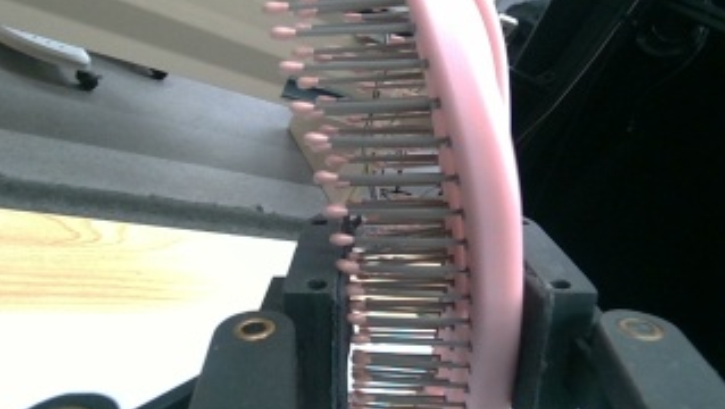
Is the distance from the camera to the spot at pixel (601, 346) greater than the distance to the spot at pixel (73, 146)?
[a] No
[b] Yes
a
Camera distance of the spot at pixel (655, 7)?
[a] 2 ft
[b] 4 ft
b
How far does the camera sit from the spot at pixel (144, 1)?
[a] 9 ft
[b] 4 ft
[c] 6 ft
b
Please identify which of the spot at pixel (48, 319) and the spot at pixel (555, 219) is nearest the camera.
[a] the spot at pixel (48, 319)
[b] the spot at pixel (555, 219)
a
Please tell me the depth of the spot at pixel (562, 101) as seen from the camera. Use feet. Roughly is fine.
4 ft
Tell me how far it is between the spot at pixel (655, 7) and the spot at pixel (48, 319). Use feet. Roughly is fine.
5 ft
